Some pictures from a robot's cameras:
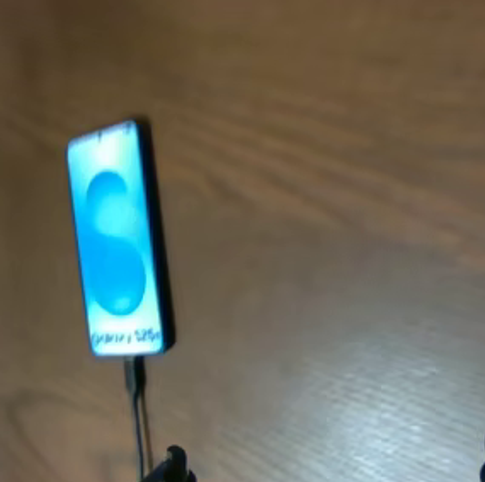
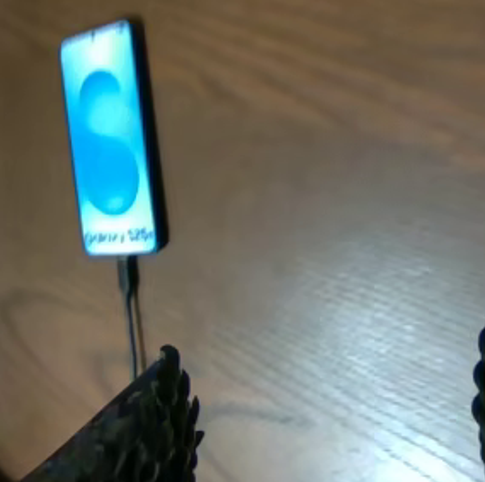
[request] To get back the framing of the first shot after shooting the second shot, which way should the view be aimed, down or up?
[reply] Up
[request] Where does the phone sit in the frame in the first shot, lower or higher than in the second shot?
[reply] Lower
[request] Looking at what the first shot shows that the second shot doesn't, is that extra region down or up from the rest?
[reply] Up
